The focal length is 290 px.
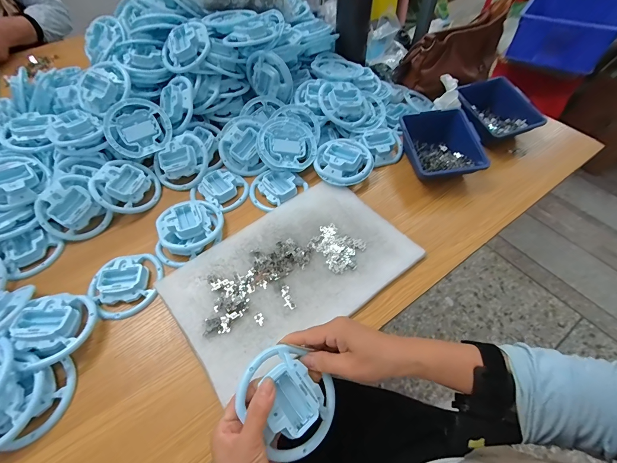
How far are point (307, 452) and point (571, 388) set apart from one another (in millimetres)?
248

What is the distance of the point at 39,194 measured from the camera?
0.467 metres

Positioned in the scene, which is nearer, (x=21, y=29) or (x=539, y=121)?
(x=539, y=121)

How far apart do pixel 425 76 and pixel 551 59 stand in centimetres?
77.3

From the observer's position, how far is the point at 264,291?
0.415 m

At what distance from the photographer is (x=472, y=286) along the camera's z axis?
45.39 inches

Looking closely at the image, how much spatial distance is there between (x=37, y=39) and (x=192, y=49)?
0.717m

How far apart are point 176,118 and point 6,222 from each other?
12.06 inches

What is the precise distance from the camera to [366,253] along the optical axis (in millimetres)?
443

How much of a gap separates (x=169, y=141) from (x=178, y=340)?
34.2cm

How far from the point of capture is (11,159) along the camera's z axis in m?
0.485

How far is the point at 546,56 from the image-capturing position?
1010 millimetres

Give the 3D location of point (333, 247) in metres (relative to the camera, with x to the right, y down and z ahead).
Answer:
(0.039, 0.025, 0.450)

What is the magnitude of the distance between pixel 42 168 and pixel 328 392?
58.1cm

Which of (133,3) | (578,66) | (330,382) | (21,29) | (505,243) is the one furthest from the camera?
(505,243)

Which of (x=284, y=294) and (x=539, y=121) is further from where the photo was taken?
(x=539, y=121)

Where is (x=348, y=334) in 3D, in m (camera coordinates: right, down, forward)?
(0.042, 0.108, 0.308)

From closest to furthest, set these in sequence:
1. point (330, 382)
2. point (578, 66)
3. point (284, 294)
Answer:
point (330, 382) < point (284, 294) < point (578, 66)

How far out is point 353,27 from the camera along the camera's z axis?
0.631 meters

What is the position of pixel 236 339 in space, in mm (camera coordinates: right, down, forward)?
(-93, 139, 379)

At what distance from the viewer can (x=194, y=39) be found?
1.727 ft

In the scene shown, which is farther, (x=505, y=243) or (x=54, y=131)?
(x=505, y=243)

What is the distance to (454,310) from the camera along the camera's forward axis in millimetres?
1106
